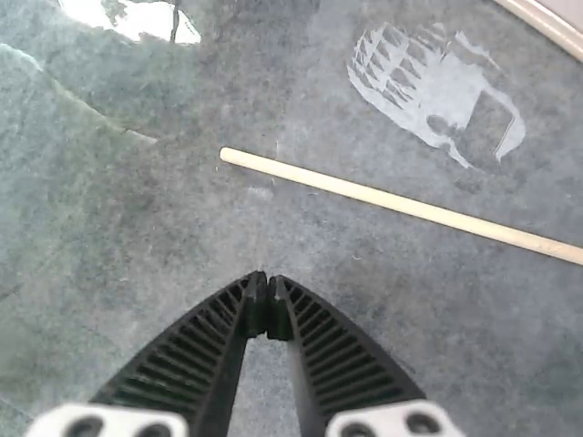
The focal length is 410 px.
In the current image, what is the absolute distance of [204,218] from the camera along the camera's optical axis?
0.561 feet

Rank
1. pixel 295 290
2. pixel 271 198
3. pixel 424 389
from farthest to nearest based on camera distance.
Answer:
pixel 271 198, pixel 424 389, pixel 295 290

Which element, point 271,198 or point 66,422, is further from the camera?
point 271,198

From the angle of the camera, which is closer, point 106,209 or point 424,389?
point 424,389

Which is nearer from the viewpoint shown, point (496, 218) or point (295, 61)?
point (496, 218)

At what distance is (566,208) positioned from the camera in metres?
0.154

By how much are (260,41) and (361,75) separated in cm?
4.7

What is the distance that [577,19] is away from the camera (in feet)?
0.522

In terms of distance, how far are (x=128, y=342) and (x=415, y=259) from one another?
0.117m

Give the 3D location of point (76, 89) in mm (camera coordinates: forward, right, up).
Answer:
(190, -96, 57)

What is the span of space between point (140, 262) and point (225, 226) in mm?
38

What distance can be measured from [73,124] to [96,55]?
0.113ft

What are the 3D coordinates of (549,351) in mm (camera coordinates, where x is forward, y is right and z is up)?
(145, 92, -49)

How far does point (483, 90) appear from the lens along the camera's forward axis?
0.166 m

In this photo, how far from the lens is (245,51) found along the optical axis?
0.183 m

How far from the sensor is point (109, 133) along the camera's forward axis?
0.603 ft

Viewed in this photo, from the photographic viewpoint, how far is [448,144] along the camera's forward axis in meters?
0.164

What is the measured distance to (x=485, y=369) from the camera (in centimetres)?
14.7

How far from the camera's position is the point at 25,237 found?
0.180 meters

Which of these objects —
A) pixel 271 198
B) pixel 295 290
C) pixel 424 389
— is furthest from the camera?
pixel 271 198

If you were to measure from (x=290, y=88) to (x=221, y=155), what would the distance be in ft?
0.134

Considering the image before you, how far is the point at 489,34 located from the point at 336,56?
0.062m

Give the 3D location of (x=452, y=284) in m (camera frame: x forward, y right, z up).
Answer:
(0.154, 0.061, -0.026)
